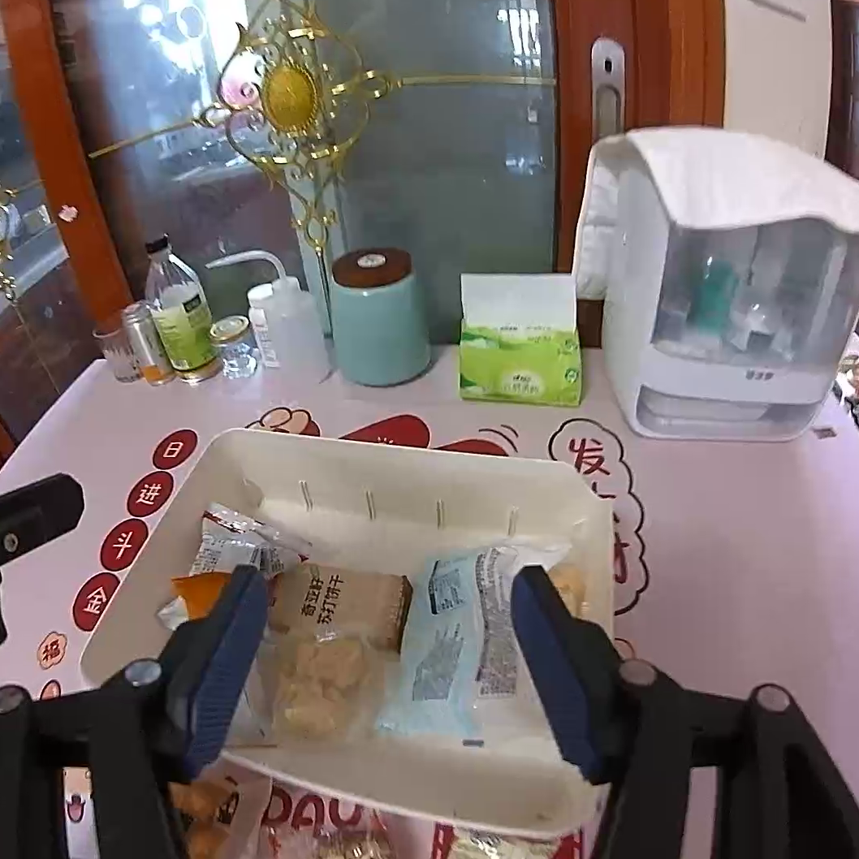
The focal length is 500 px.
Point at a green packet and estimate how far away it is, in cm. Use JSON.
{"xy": [506, 364], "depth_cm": 49.0}
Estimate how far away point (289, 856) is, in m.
0.232
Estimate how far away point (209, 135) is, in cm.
48.7
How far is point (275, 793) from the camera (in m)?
0.266
